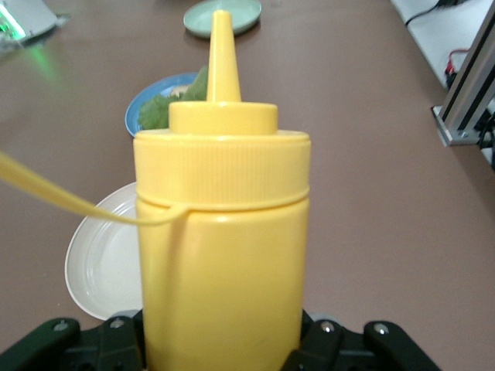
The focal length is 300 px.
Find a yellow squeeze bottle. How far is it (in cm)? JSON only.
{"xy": [222, 268], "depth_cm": 7.6}
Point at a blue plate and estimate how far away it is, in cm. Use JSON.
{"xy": [164, 86], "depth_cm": 58.0}
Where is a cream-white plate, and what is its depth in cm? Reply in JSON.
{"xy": [102, 259], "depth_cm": 38.3}
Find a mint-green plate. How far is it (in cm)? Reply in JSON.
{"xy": [243, 21], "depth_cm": 72.7}
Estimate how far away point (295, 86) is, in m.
0.570
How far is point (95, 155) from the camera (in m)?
0.514
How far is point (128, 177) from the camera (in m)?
0.475
